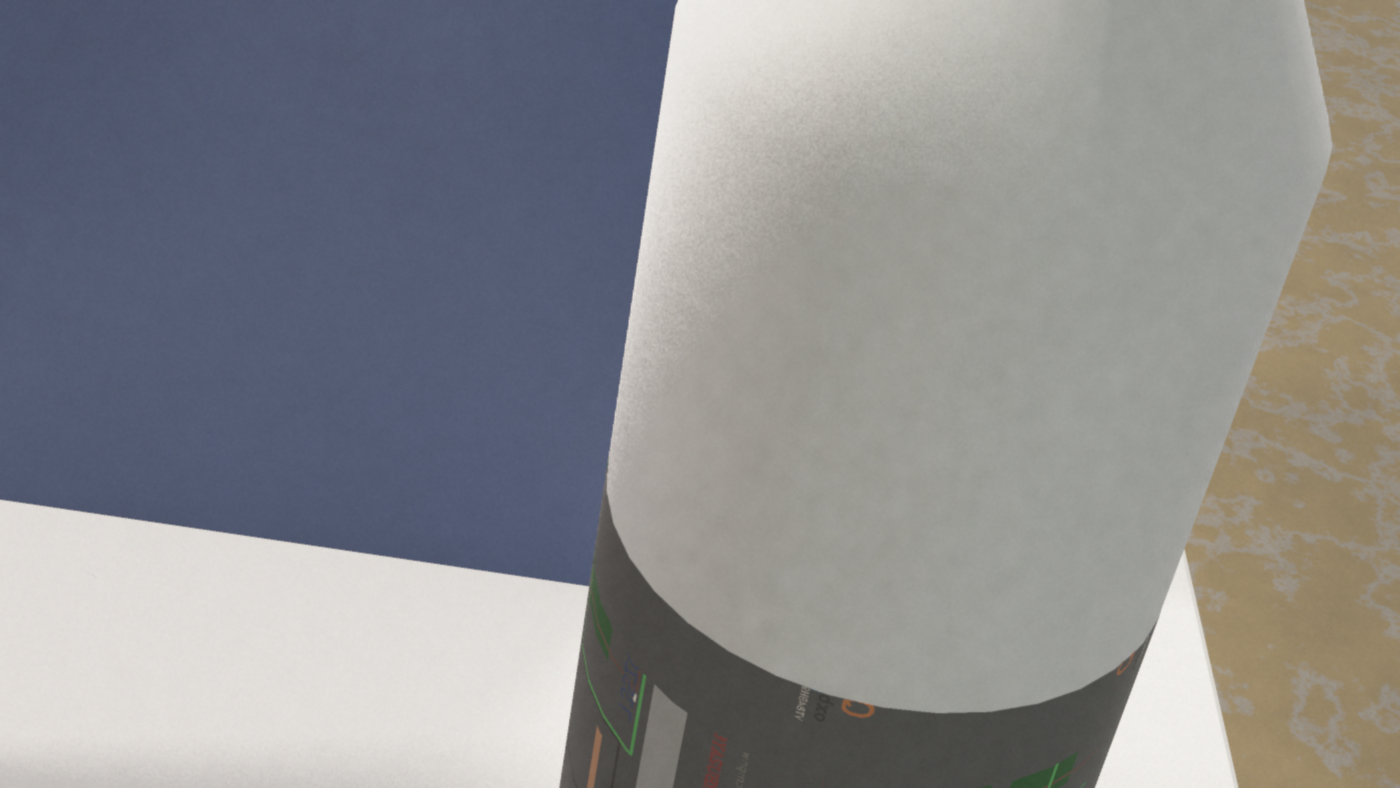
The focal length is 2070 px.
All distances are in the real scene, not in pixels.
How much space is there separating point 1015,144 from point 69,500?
0.346m

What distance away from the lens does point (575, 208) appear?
1.506ft

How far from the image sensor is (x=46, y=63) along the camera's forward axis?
445 mm

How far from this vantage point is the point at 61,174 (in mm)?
462

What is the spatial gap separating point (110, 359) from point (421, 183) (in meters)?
0.094

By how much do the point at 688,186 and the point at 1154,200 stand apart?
0.060 meters

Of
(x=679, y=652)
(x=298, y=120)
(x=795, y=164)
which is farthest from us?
(x=298, y=120)

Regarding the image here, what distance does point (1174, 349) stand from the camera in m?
0.256

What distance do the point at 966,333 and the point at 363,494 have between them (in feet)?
0.950

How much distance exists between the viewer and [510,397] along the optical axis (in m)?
0.491

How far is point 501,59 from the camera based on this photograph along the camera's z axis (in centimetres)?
43.8

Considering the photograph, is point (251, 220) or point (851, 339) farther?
point (251, 220)

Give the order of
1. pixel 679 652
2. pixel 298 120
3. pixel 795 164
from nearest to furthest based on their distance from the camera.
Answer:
pixel 795 164
pixel 679 652
pixel 298 120

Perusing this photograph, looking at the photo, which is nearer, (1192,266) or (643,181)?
(1192,266)

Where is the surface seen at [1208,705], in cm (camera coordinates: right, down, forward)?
(12.8, 7.9, 52.3)

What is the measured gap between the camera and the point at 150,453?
50.8 cm

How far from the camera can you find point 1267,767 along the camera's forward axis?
170.1 centimetres

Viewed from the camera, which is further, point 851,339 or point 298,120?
point 298,120

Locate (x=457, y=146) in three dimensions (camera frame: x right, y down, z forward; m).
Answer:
(-0.053, -0.054, 0.451)

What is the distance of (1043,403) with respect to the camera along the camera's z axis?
0.834ft

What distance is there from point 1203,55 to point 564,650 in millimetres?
299

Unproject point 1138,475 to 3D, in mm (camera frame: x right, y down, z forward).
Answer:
(57, 11, 269)
